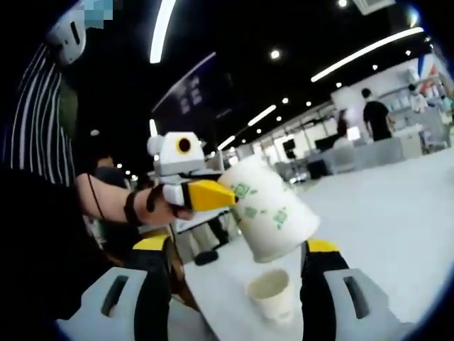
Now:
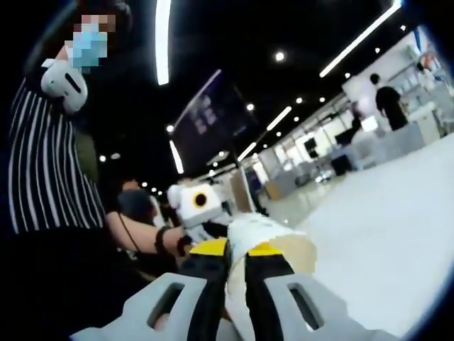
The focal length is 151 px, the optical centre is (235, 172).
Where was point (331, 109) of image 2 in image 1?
[315, 115]
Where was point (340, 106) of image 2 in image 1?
[325, 113]
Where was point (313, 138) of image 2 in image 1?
[292, 140]
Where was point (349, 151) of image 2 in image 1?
[327, 157]
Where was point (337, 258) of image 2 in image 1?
hidden
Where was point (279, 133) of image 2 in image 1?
[259, 131]
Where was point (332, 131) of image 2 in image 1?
[313, 135]
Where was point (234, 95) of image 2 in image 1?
[223, 80]
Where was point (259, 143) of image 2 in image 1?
[238, 137]
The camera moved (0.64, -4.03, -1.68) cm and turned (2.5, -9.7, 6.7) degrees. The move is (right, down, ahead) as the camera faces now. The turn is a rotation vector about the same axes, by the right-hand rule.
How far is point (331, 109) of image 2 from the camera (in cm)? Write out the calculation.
Match in image 1: (315, 115)
Lens distortion: too large to triangulate
Depth by eye ≈ 444.7 cm
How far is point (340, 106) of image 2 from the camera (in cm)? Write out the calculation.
Match in image 1: (325, 113)
Lens distortion: too large to triangulate
Depth by eye ≈ 411.2 cm
